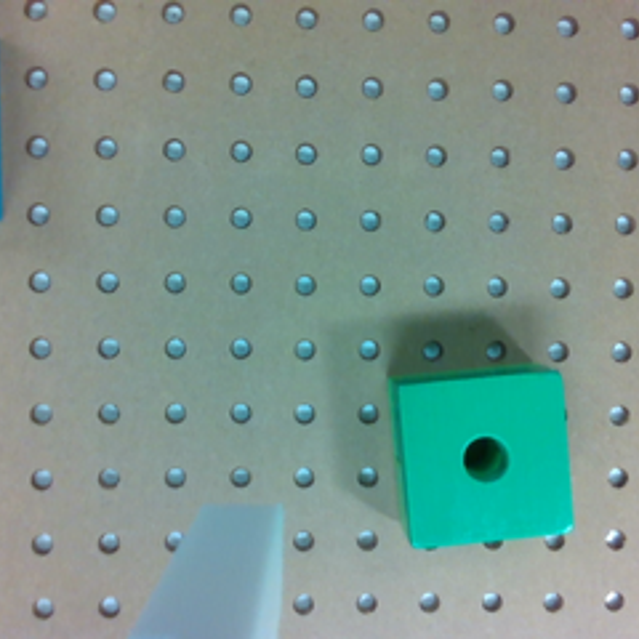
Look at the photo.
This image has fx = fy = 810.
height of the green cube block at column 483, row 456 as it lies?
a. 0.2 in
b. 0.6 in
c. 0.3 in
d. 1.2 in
d
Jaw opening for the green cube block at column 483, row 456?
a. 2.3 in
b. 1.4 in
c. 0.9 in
a
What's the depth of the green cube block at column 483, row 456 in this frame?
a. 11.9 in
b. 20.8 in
a
